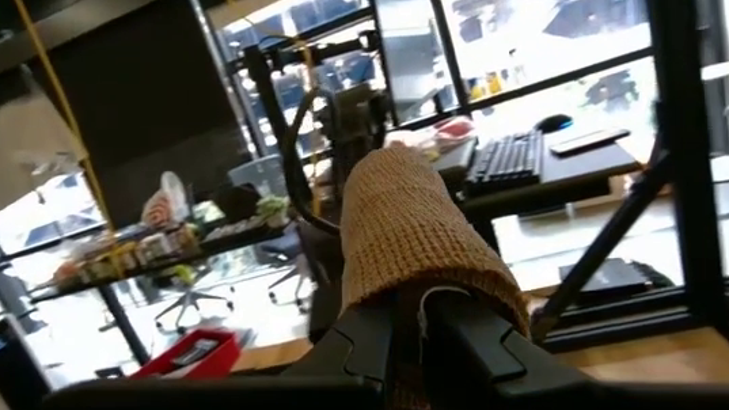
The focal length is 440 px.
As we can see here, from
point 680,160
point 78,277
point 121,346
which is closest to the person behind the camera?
point 680,160

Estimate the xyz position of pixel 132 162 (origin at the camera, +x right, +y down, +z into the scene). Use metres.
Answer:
(-1.856, -0.340, 3.481)

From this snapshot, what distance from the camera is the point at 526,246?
2.794 meters

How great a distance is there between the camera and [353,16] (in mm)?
3181

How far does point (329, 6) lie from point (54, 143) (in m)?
2.510

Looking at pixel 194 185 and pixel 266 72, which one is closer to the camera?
pixel 266 72

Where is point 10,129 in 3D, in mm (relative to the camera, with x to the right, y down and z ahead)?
(-2952, -627, 3610)

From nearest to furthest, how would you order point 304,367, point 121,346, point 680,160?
point 304,367 → point 680,160 → point 121,346

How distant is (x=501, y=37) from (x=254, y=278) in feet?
8.433

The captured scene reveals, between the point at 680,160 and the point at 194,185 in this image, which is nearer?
the point at 680,160

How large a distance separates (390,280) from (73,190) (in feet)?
14.294

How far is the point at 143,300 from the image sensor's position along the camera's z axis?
3433mm

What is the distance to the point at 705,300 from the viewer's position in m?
0.542

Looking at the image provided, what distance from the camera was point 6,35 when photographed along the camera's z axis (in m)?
3.366

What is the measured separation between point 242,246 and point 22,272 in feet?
10.661

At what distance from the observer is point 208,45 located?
10.815 ft

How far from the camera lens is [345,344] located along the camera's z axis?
0.068m

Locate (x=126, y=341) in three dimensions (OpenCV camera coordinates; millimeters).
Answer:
(-1615, 927, 2902)

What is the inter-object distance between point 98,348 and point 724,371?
397.2 centimetres

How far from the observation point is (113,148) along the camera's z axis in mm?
3476

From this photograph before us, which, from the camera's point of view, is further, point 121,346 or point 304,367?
point 121,346

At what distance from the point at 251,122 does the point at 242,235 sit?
1.565 m

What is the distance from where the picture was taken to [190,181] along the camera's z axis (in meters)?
3.465
